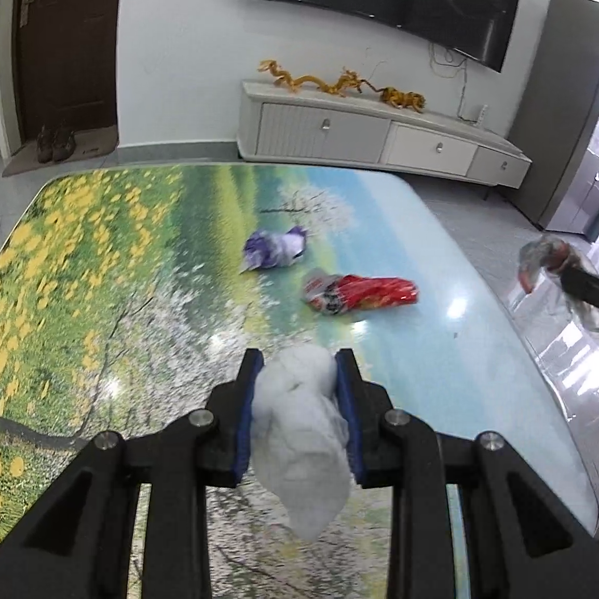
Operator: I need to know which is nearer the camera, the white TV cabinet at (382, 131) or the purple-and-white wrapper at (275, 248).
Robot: purple-and-white wrapper
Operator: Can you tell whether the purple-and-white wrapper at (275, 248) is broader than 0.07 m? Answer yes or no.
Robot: No
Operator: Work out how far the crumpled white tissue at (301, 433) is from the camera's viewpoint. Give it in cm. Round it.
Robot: 9
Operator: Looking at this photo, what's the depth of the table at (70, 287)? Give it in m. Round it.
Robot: 0.24
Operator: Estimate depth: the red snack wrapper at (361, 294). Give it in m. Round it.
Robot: 0.28
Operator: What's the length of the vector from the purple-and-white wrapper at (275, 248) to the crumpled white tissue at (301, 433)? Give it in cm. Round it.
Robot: 21
